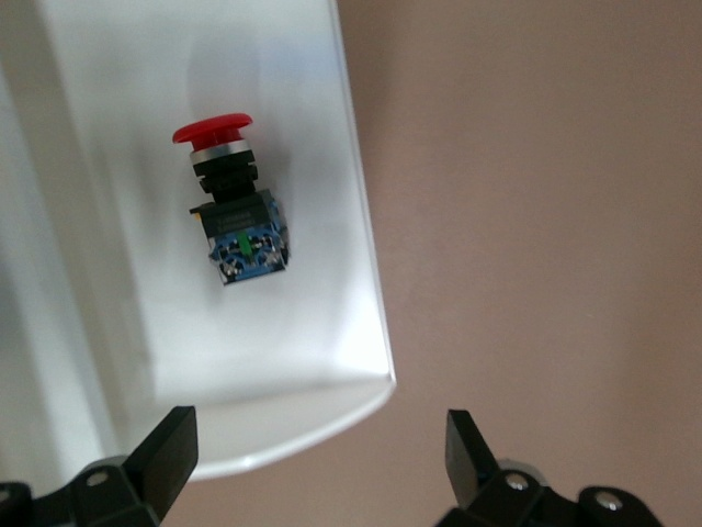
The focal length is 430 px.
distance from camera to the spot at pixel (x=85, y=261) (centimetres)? 23.0
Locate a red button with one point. (x=233, y=209)
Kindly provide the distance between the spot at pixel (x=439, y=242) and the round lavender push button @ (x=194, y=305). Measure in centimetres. No round lavender push button visible
